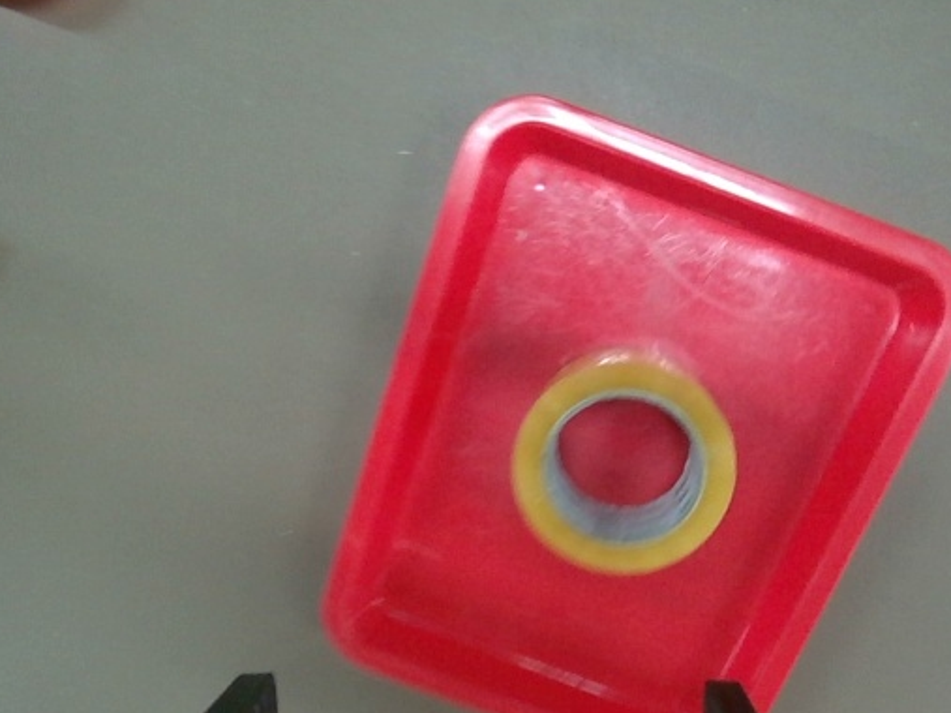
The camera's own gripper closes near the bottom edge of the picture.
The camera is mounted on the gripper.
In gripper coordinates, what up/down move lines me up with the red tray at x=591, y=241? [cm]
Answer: Move 13.5 centimeters up.
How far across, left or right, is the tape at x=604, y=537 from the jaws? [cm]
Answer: Looks like 4.4 centimeters right.
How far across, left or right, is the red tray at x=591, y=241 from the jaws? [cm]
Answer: Looks like 3.8 centimeters right.
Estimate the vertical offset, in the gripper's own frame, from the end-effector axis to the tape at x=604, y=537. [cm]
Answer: It's 2.1 centimeters down.
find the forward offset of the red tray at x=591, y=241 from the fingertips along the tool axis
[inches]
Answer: Looks like 9.4 inches.
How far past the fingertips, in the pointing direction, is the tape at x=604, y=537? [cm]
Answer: The tape at x=604, y=537: 21.7 centimeters.
